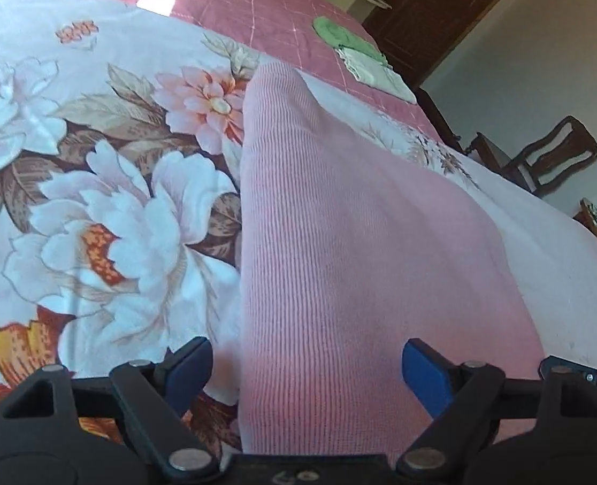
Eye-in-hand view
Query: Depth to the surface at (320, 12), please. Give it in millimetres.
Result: 1495 mm.
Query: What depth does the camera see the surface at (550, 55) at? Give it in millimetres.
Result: 2218 mm.
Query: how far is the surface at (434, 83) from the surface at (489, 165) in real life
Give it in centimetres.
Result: 140.1 cm.
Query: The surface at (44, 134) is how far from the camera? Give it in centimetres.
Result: 17.2 cm.
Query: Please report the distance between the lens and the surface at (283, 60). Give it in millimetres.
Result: 979 mm.
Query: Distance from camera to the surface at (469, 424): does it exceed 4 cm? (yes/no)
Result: Yes.
